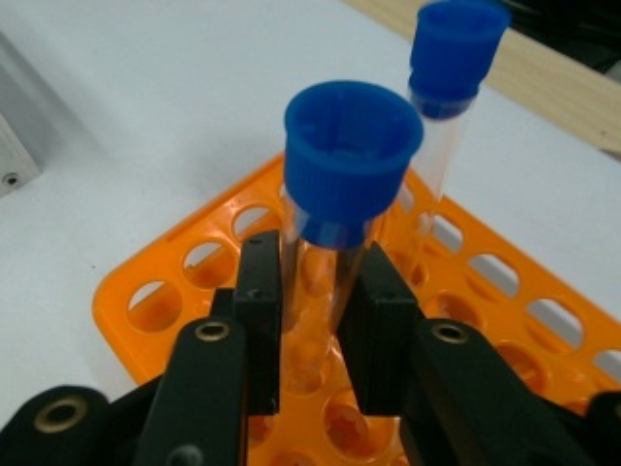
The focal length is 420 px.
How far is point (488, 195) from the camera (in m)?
0.215
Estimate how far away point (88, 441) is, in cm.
5.2
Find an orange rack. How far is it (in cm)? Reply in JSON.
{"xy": [577, 356], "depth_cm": 12.6}
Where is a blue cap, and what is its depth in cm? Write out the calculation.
Pixel: (350, 121)
Edges: (350, 246), (355, 83)
Size in the image = sqrt((355 - 350)^2 + (246 - 83)^2) = 163 px
Actual size: about 2.1 cm
Distance from the camera = focal length * actual size / size in the image = 420 * 2.1 / 163 = 5.4 cm
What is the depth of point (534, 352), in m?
0.126
